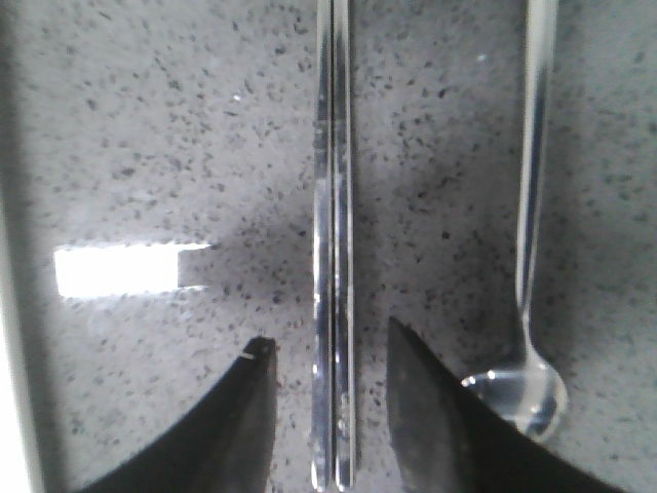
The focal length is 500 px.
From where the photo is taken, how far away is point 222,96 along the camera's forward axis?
0.481 ft

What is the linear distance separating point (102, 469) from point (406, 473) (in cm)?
11.4

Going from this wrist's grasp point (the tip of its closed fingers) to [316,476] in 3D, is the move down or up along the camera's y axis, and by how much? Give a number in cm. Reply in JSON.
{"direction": "down", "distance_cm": 4.7}

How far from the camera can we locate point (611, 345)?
0.529 ft

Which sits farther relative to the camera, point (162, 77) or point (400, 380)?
point (162, 77)

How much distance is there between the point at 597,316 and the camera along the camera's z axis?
159 mm

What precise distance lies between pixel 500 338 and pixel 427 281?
0.098ft

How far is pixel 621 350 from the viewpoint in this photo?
6.36 inches

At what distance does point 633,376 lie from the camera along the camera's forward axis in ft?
0.535

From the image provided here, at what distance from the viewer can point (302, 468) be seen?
0.549 ft

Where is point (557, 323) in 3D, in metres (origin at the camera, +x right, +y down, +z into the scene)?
(0.073, 0.028, 0.160)

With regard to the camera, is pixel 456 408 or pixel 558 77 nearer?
pixel 456 408

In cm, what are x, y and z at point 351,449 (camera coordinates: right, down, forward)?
(0.9, 7.0, 16.6)

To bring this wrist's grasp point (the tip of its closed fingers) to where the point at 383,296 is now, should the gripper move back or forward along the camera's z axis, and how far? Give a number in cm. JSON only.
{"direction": "forward", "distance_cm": 4.1}

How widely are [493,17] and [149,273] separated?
0.126 meters

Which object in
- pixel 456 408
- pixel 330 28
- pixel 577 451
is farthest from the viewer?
pixel 577 451

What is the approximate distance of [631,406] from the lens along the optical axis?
6.50 inches

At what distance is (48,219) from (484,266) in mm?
132

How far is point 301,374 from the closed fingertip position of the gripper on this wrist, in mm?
48

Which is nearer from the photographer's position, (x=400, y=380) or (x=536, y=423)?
(x=400, y=380)

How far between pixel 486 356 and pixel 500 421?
0.088m

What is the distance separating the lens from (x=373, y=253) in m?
0.155

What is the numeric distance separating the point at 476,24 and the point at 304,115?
2.17 inches

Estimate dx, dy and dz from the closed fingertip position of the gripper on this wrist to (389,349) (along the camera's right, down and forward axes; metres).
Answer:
(0.012, -0.005, 0.000)

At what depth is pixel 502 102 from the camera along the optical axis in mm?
148

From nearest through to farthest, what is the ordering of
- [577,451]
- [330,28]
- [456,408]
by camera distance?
[456,408] → [330,28] → [577,451]

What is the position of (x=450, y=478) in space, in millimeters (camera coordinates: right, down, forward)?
(17, 32, 68)
